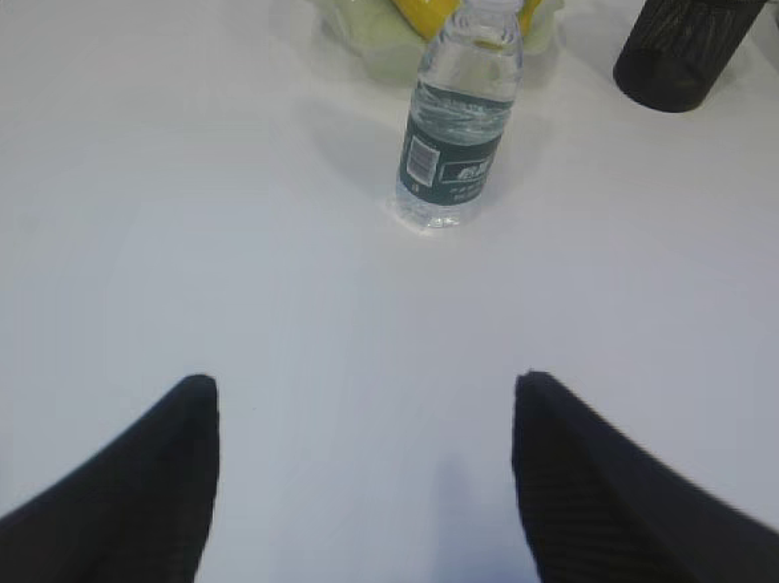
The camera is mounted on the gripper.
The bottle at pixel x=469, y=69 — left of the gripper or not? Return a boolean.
False

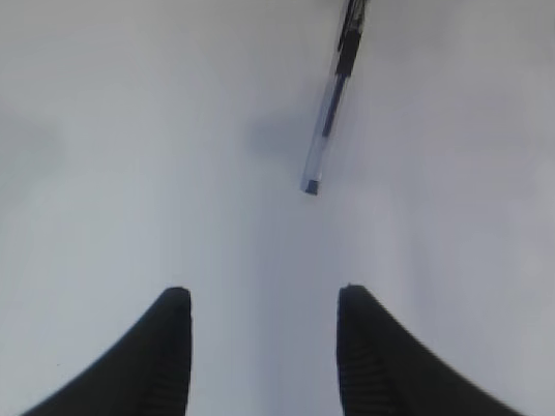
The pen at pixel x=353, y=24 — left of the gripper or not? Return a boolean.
False

